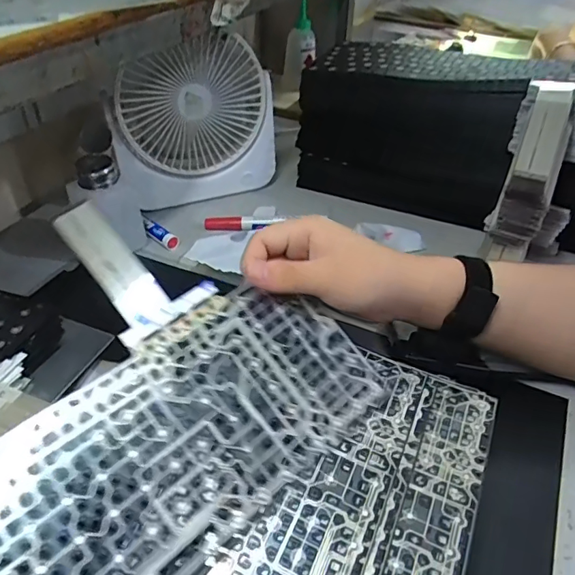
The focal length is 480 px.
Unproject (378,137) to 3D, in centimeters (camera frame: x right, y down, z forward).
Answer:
(10.8, -17.7, 56.9)

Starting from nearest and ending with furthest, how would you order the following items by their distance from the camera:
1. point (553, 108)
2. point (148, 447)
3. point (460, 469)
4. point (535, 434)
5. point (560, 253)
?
point (148, 447), point (460, 469), point (535, 434), point (553, 108), point (560, 253)

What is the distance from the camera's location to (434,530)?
10.70 inches

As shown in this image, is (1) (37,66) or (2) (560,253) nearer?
(1) (37,66)

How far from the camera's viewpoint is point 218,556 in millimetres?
253

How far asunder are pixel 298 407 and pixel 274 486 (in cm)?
5.0

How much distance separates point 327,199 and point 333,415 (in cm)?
38.2

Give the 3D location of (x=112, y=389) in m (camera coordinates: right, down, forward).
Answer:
(-0.101, 0.059, 0.279)

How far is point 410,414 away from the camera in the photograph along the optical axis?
0.323 metres

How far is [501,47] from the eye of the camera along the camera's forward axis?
1609 millimetres

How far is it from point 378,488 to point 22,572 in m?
0.188

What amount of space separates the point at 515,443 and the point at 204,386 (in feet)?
0.784

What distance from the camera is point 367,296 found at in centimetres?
32.9

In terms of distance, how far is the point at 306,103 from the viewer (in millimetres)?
581

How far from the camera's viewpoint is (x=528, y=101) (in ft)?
1.516

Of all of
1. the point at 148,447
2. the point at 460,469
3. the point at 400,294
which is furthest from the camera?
the point at 400,294

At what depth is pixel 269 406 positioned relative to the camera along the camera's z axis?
0.301 metres

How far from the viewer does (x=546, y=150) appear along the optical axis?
16.32 inches

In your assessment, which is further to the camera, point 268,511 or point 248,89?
point 248,89

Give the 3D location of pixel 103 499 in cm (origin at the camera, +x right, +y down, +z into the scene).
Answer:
(-9.5, 10.9, 24.8)

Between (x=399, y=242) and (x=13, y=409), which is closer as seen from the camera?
(x=13, y=409)

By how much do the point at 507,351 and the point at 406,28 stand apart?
58.78 inches
